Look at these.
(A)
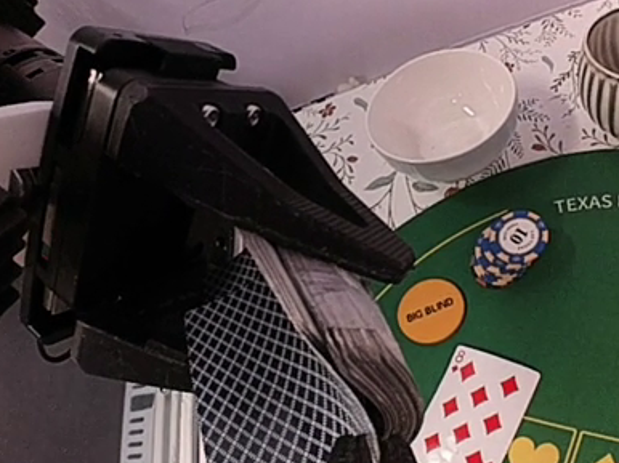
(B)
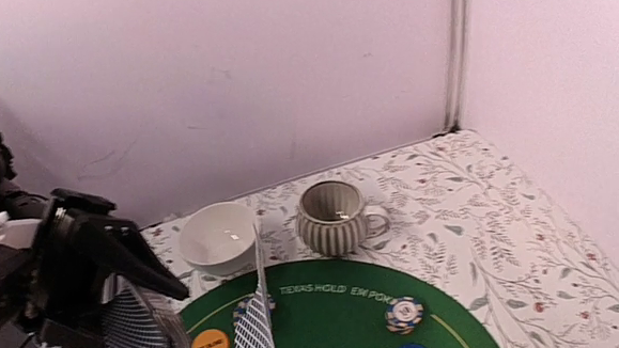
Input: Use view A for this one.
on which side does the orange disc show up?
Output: Right.
